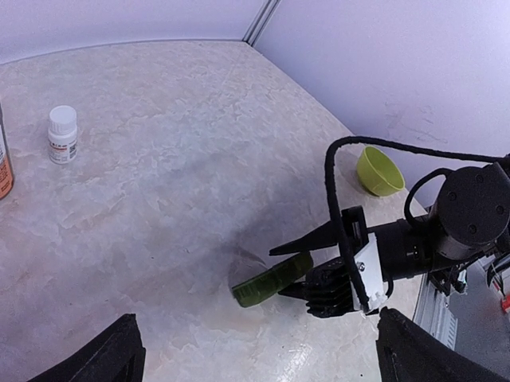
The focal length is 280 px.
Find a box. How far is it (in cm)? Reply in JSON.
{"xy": [271, 280], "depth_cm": 26.6}
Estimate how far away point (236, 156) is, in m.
0.399
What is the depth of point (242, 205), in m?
0.347
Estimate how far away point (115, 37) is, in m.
0.460
